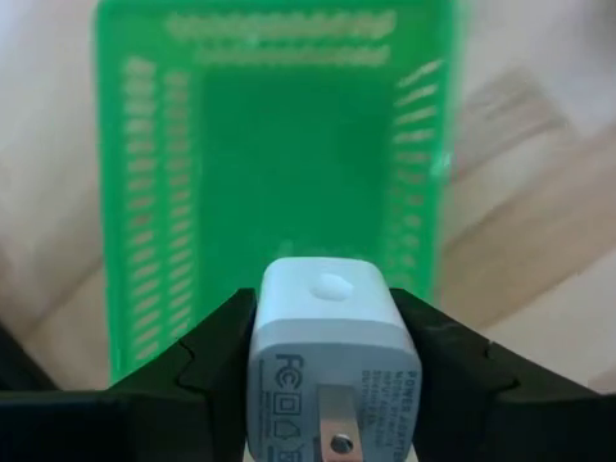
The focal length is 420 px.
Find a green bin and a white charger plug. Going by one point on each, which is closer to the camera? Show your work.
Green bin: at (273, 167), depth ≈ 18.6 cm
White charger plug: at (321, 359), depth ≈ 7.5 cm
Depths: 7.5 < 18.6
Closer: white charger plug
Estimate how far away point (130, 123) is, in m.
0.15
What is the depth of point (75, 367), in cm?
22.6
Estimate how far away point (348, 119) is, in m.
0.18
